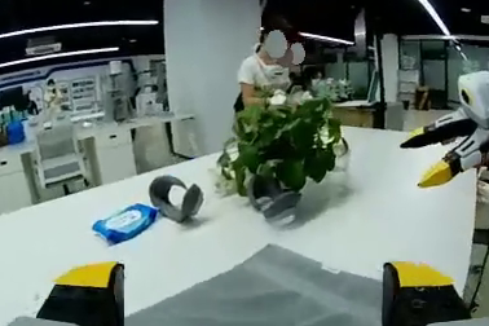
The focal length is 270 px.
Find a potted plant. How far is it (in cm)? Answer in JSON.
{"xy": [290, 146], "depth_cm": 71.8}
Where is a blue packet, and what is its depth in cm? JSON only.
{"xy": [117, 228], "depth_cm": 60.9}
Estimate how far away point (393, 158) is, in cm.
112.2
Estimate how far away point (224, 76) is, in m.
3.490
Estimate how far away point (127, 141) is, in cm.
260.1
